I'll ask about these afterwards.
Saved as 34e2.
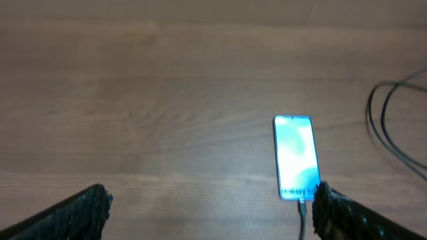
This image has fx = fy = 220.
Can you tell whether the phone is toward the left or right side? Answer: Right.
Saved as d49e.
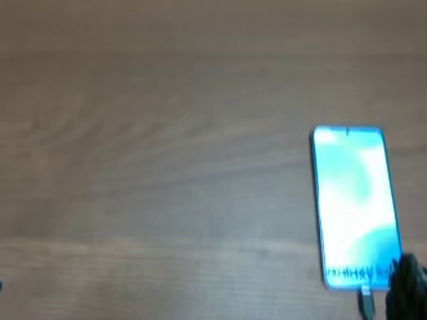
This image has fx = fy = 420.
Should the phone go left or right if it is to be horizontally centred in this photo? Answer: Left.
